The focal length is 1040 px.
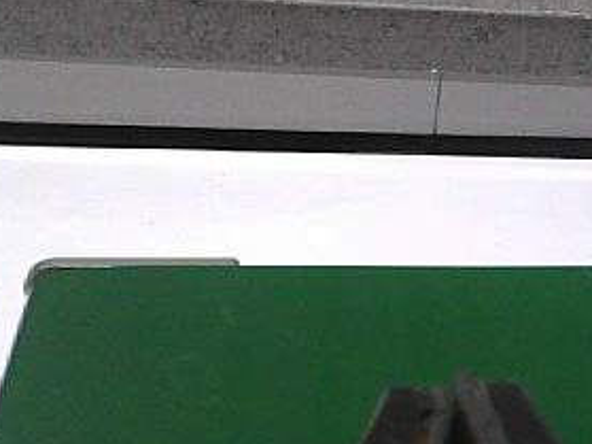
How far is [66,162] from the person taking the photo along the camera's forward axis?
599 millimetres

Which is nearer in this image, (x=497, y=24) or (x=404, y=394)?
(x=404, y=394)

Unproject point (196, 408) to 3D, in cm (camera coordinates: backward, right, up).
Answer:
(-36.8, -3.4, -6.4)

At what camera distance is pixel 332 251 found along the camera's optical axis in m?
0.540

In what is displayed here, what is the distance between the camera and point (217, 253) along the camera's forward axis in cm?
53.8

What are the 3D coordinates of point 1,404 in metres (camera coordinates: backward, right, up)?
(-0.371, -0.098, -0.061)

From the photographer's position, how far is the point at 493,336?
0.392m

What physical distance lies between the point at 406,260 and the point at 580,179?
13.0 cm

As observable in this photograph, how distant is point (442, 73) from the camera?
57.5cm

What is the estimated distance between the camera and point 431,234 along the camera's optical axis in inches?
21.67

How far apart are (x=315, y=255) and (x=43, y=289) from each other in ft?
0.530

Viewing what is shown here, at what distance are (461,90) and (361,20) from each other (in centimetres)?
7.5

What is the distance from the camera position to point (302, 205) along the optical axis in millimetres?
570

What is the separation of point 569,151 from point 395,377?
0.926ft

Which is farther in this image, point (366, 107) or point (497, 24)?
point (366, 107)

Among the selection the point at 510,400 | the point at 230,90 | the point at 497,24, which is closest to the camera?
the point at 510,400

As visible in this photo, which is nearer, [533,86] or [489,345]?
[489,345]

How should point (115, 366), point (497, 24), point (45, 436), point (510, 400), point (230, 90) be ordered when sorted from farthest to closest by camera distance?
point (230, 90) > point (497, 24) > point (115, 366) > point (45, 436) > point (510, 400)

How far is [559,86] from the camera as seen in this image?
581 millimetres

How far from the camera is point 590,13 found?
0.547 metres

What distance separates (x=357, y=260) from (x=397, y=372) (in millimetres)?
158

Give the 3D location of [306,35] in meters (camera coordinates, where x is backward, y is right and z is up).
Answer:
(-0.562, 0.006, 0.100)

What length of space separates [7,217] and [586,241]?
0.301 m
